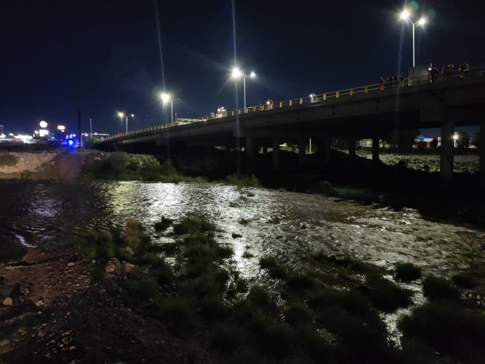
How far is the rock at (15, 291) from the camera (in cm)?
630.9
